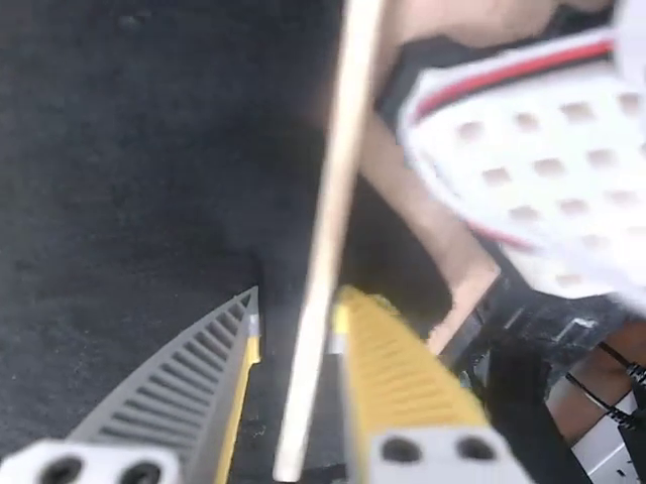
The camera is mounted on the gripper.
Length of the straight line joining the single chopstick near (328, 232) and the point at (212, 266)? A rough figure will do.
The distance is about 4 centimeters.

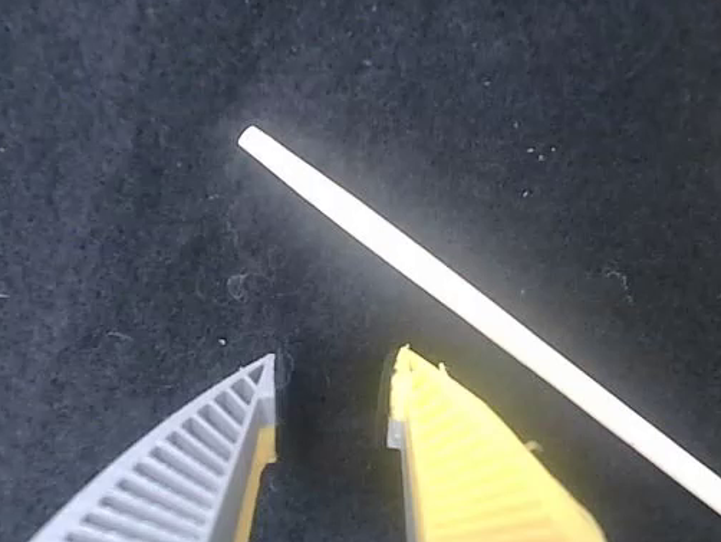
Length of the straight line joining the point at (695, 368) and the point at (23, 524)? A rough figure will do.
The distance is about 14 centimeters.

